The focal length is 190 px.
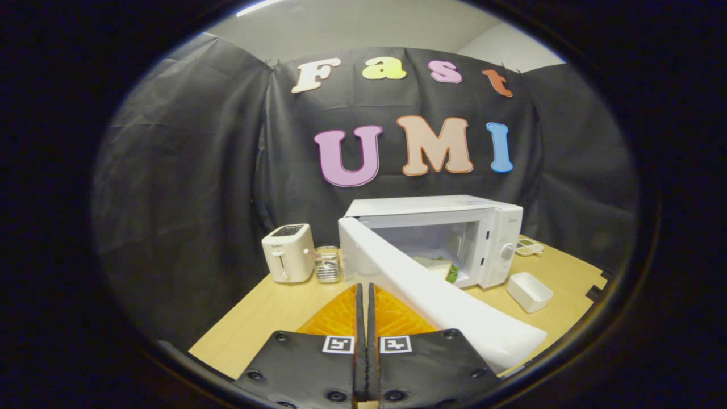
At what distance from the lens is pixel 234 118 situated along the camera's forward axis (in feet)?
1.892

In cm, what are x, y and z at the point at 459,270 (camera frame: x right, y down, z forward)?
(25.4, 18.6, 45.2)

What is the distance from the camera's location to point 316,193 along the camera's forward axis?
0.874 meters

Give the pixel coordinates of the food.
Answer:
(438, 266)

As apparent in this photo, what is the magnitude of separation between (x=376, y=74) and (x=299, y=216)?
957 mm

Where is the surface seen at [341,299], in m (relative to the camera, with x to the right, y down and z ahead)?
(-0.019, 0.071, 0.117)

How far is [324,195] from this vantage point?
0.875 metres

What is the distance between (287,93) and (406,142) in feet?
2.449

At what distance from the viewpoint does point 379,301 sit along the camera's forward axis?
114 millimetres

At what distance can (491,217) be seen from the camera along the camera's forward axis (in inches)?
14.11

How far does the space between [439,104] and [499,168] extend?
0.485 m

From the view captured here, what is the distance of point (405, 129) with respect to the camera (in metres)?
0.756

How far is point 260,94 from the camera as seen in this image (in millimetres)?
700

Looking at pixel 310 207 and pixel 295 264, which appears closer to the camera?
pixel 295 264

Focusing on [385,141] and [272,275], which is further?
[385,141]

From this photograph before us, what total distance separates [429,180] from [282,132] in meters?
0.782

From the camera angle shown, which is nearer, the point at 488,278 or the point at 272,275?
the point at 488,278

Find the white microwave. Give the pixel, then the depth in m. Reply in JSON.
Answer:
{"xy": [440, 238], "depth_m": 0.630}

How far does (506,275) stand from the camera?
37.5cm
